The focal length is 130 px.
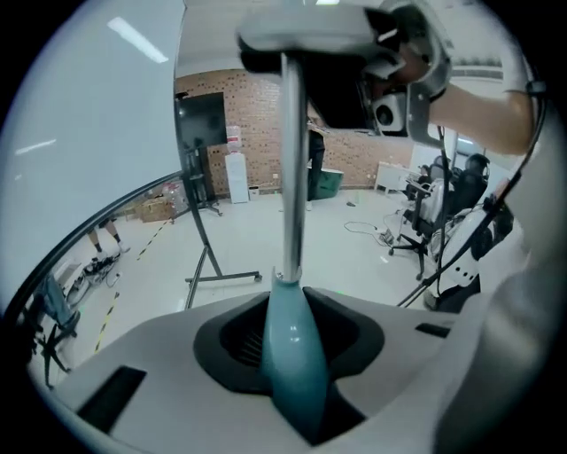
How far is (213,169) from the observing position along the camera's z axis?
6.848ft

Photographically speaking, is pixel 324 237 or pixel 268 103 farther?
pixel 268 103

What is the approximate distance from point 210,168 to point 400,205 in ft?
12.742

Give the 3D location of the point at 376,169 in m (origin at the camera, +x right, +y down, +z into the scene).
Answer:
(2.428, -1.469, 2.941)

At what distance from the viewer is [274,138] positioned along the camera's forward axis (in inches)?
82.32

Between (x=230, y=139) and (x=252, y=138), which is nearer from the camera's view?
(x=230, y=139)

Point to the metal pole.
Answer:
(290, 160)

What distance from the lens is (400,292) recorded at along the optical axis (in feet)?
2.471

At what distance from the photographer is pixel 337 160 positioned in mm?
2587

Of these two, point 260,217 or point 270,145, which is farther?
point 270,145

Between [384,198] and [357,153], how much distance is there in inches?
47.75

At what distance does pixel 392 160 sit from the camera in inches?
115.14

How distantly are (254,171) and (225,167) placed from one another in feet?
1.737

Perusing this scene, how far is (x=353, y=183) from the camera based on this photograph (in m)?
2.986

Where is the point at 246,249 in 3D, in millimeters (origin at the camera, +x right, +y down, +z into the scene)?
(-342, 223, 1197)

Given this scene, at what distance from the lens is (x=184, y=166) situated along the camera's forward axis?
473 mm

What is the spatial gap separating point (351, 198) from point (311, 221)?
1.397 m

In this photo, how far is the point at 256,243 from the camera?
127.4 centimetres
